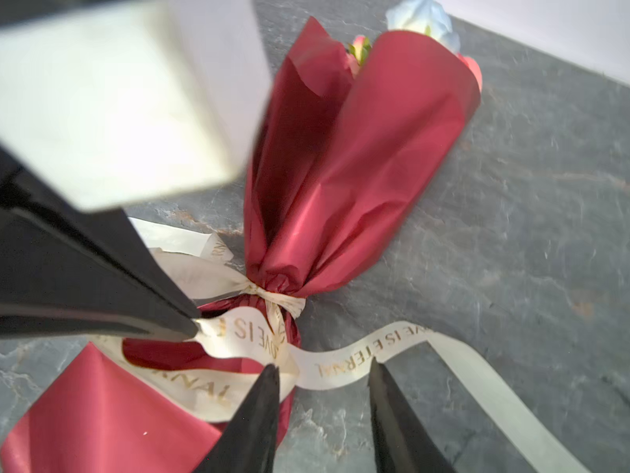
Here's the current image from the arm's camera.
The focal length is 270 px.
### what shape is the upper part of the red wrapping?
it's roughly a cone that widens toward the top.

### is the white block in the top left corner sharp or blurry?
blurry and out of focus

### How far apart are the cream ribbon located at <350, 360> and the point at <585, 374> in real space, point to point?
18.6 centimetres

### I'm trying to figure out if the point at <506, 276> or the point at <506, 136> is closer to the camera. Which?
The point at <506, 276>

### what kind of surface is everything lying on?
it's a dark grey surface with a veined, stone-like pattern.

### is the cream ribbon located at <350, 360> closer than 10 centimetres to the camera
No

